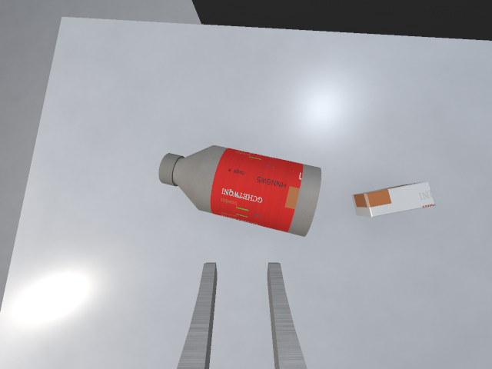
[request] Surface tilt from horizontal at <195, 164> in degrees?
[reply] 37°
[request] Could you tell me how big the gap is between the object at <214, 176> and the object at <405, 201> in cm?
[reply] 4 cm
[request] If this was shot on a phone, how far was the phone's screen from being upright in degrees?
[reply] 82°
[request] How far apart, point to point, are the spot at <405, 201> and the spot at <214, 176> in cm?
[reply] 16 cm
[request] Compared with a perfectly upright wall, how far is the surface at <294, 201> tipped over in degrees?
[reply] 82°
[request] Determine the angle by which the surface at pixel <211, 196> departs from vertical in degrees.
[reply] 60°
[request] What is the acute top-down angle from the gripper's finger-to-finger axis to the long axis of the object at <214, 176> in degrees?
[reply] 14°
